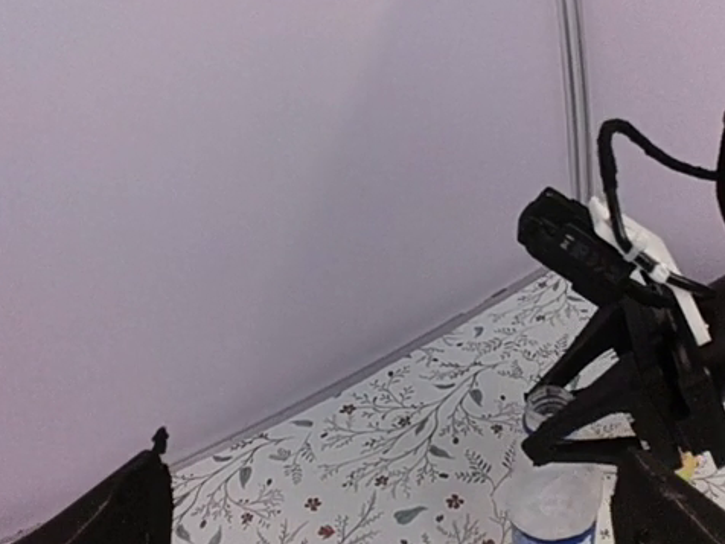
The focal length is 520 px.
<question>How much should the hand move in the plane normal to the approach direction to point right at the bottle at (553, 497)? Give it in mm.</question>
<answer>90 mm to the right, then 159 mm down</answer>
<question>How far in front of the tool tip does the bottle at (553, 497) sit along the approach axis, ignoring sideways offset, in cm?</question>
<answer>10.1 cm</answer>
